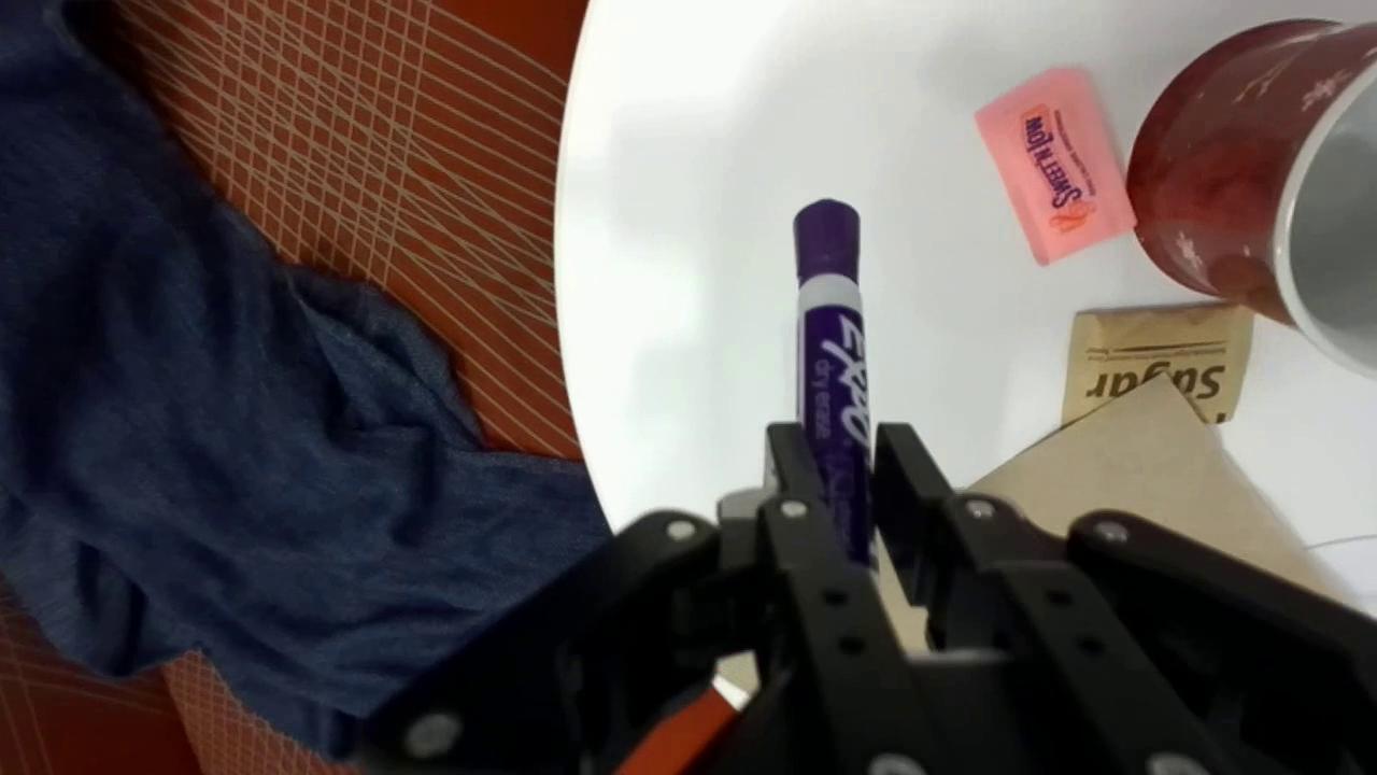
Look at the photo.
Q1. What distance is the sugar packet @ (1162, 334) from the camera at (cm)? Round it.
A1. 30 cm

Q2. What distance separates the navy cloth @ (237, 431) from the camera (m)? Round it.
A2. 0.59 m

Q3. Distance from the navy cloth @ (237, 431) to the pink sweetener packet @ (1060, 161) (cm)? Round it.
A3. 58 cm

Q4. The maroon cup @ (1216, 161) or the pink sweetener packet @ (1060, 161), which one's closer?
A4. the maroon cup

